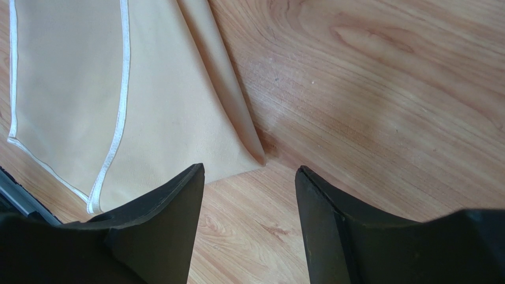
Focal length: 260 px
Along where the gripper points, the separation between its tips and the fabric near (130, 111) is 9.4 cm.
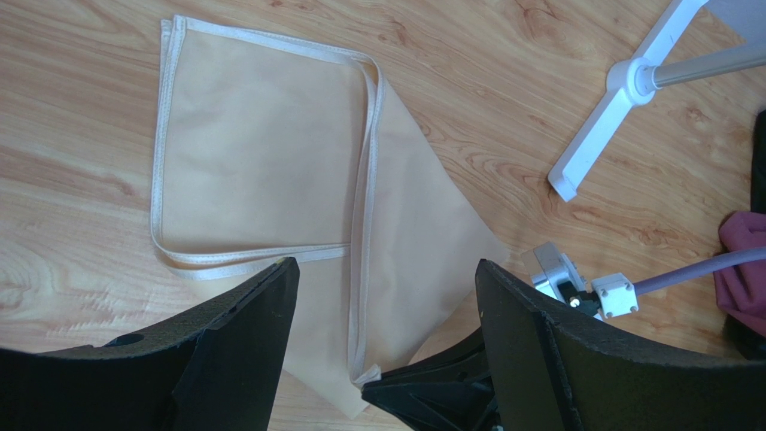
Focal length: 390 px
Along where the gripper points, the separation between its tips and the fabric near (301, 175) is 16.2 cm.
